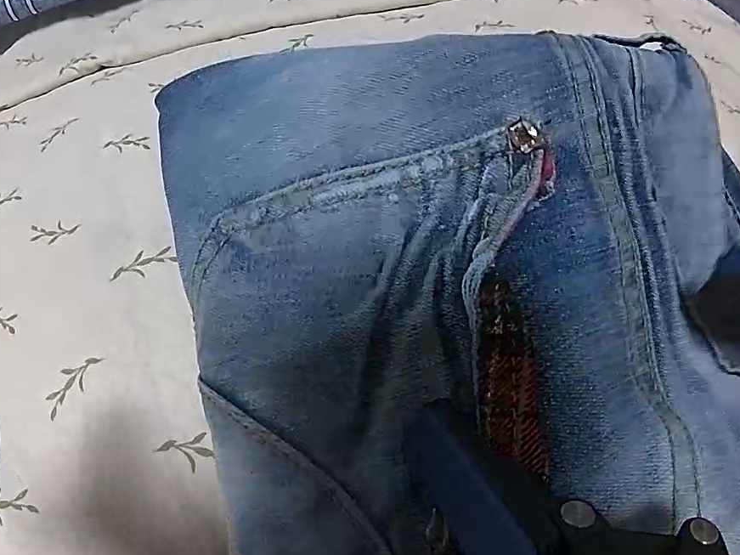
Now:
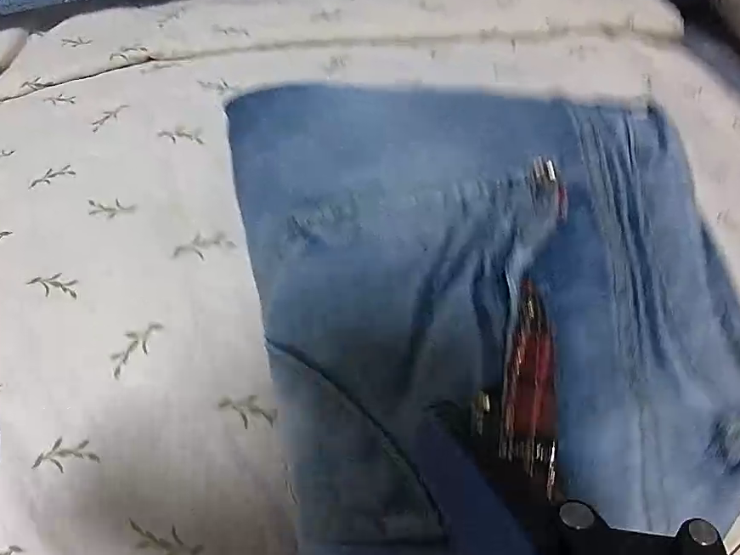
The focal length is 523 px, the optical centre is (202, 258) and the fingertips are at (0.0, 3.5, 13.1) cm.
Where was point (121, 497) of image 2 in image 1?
[62, 553]
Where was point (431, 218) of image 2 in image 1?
[383, 209]
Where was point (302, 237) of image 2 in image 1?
[229, 247]
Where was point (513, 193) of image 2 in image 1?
[485, 168]
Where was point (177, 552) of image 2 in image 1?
out of view
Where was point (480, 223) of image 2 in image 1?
[444, 209]
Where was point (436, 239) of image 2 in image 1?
[389, 234]
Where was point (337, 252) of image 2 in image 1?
[270, 262]
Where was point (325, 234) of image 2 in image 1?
[255, 240]
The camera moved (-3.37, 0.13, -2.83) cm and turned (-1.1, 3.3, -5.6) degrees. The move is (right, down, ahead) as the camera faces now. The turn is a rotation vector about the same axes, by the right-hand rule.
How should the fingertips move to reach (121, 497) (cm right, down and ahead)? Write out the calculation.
Same point in image 1: (62, 553)
Lens distortion: too large to triangulate
Estimated depth ~ 17.2 cm
Right of the camera ~ -2.9 cm
Down from the camera ~ 8.6 cm
Offset = (right, down, depth) - fingertips = (-2.9, 8.6, 17.2) - (0.0, 3.5, 13.1) = (-2.9, 5.1, 4.1) cm
If I closed now, would that point be between the fingertips? no
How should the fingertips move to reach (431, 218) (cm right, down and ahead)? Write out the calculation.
Same point in image 1: (383, 209)
Lens distortion: too large to triangulate
Estimated depth ~ 14.9 cm
Right of the camera ~ 7.0 cm
Down from the camera ~ -1.2 cm
Offset = (right, down, depth) - fingertips = (7.0, -1.2, 14.9) - (0.0, 3.5, 13.1) = (7.0, -4.7, 1.8) cm
If I closed now, would that point be between the fingertips? no
